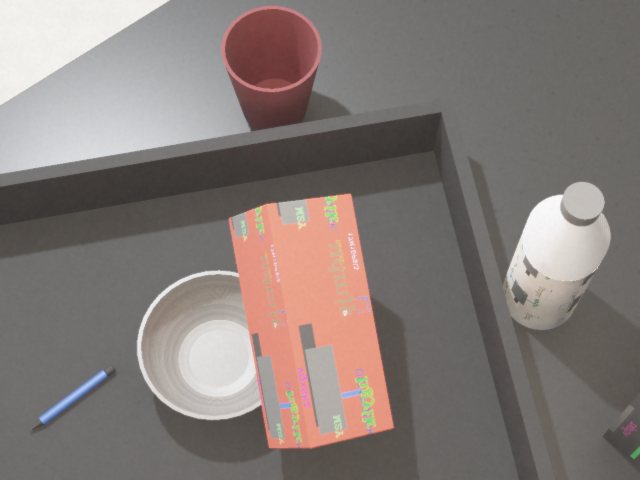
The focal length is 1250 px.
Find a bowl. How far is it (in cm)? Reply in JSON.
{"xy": [200, 348], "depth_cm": 105.4}
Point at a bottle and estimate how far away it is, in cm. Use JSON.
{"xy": [557, 257], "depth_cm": 94.2}
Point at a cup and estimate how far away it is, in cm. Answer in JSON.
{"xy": [272, 63], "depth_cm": 114.3}
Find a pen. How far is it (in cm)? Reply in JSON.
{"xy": [74, 397], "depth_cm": 103.4}
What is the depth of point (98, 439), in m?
1.027
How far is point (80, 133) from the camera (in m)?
1.143
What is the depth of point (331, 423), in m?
0.943
